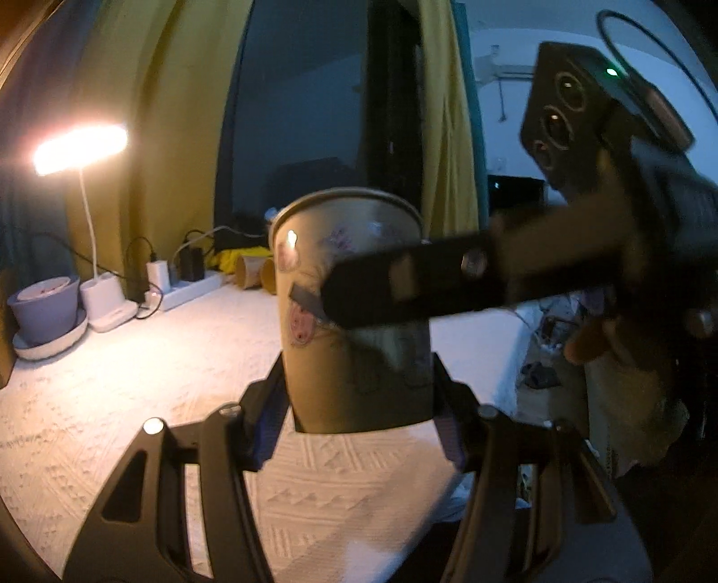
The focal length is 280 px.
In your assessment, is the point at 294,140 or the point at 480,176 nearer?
the point at 294,140

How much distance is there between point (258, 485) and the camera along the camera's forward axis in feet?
0.47

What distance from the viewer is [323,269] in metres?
0.09

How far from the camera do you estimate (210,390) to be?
236 millimetres

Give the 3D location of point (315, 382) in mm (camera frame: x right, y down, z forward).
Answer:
(-13, 29, 85)

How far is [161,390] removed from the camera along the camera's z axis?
21.9 cm

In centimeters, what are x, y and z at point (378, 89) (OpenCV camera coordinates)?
(10.8, -98.7, 107.4)

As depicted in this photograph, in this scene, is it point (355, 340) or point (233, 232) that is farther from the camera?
point (233, 232)

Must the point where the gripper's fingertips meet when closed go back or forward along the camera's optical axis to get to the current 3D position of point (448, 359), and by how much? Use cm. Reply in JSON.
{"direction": "forward", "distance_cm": 17.3}

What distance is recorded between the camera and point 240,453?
6.3 centimetres

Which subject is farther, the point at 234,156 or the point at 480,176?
the point at 480,176

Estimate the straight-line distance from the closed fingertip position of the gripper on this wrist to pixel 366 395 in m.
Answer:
0.05

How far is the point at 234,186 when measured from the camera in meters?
0.61

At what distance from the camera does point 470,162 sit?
109.5 centimetres

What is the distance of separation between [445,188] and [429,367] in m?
1.20

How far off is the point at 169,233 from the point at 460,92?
1.35 m

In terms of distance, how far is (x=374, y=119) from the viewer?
3.708ft

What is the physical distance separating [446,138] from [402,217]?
1.23 metres

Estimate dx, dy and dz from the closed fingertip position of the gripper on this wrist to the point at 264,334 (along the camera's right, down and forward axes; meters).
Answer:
(-0.125, 0.024, 0.226)

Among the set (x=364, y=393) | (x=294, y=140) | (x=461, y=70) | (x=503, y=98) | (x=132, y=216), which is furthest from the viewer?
(x=503, y=98)

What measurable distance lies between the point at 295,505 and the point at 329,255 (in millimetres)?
156

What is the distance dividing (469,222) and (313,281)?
1.24 metres

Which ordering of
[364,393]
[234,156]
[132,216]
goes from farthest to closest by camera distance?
[234,156], [132,216], [364,393]

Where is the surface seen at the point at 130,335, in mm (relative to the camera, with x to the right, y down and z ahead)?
(-347, 67, 312)

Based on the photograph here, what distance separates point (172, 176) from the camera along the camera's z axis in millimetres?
422

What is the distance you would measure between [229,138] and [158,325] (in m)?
0.48

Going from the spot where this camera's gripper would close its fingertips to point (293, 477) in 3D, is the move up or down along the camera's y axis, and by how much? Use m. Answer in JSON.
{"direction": "down", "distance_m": 0.093}
